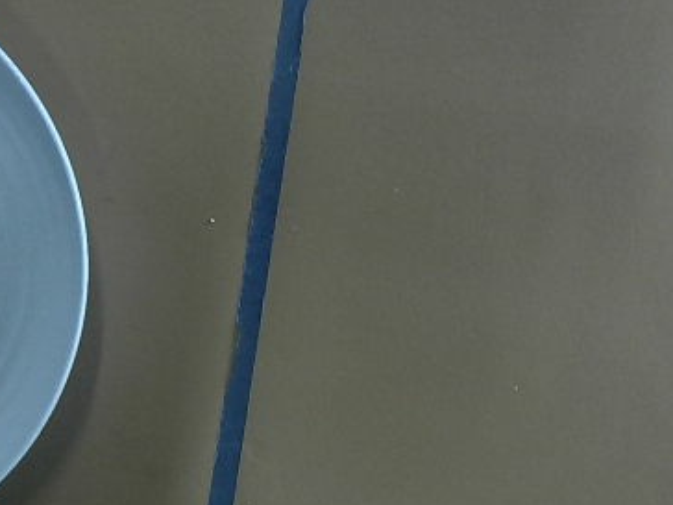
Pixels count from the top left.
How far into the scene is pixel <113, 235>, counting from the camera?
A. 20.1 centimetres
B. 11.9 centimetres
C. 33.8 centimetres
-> C. 33.8 centimetres
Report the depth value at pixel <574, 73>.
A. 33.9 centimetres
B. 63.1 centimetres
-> A. 33.9 centimetres
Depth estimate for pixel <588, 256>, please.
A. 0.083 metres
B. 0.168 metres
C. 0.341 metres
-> C. 0.341 metres
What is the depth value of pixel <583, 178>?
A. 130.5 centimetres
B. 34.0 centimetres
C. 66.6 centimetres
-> B. 34.0 centimetres
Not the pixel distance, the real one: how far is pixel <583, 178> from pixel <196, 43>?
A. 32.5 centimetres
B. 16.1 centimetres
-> B. 16.1 centimetres
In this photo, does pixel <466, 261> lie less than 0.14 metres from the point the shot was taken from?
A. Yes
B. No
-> B. No
